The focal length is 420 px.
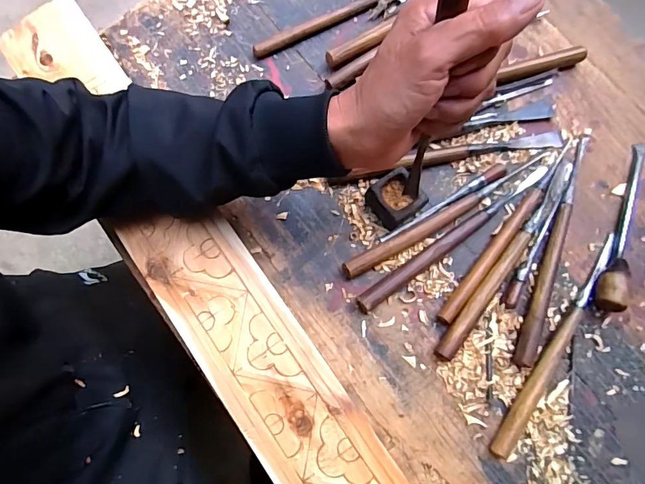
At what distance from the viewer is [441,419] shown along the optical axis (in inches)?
15.70

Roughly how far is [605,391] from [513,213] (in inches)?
7.52

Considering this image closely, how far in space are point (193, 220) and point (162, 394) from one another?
23.0 cm

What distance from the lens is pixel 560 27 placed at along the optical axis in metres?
0.52

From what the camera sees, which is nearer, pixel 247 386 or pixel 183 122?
pixel 183 122

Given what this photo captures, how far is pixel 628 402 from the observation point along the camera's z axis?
41.7 cm

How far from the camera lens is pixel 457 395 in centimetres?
40.5

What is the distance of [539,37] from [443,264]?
293 mm

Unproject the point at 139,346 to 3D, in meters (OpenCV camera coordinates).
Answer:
(-0.232, 0.132, 0.507)

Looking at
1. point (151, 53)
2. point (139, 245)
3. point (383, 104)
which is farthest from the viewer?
point (151, 53)

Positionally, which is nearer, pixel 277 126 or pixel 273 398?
pixel 277 126

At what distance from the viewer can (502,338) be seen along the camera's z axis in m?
0.42

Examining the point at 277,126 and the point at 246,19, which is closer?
the point at 277,126

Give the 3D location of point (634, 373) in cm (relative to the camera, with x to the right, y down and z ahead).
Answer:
(29.8, 12.8, 42.3)

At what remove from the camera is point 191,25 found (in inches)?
19.99

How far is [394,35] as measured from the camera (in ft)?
0.90

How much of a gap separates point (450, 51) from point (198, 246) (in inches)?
10.64

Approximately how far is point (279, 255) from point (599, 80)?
40.7 cm

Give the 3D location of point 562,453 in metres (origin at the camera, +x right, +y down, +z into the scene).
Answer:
(0.222, 0.197, 0.398)

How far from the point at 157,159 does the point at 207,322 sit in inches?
6.23

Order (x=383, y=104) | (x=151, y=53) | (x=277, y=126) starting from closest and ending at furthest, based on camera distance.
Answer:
(x=383, y=104) < (x=277, y=126) < (x=151, y=53)

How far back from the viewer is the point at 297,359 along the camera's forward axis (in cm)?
37.8

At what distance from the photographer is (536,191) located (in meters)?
0.46
